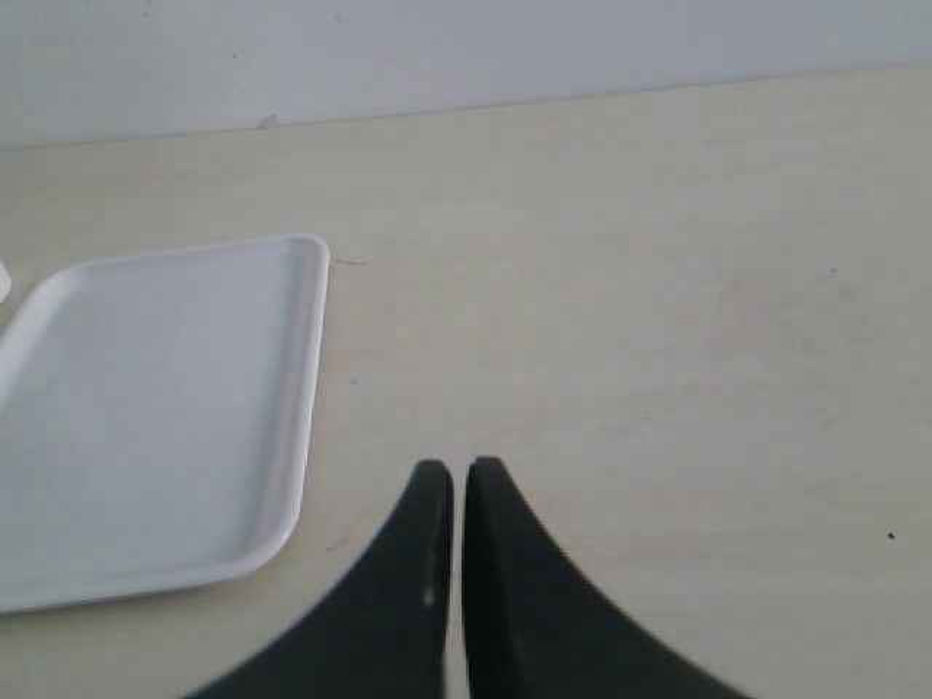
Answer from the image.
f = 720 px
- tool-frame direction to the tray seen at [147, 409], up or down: down
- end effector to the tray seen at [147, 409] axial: 24.6 centimeters
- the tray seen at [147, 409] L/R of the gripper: left
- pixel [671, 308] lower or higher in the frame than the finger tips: higher
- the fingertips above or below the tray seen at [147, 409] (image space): below
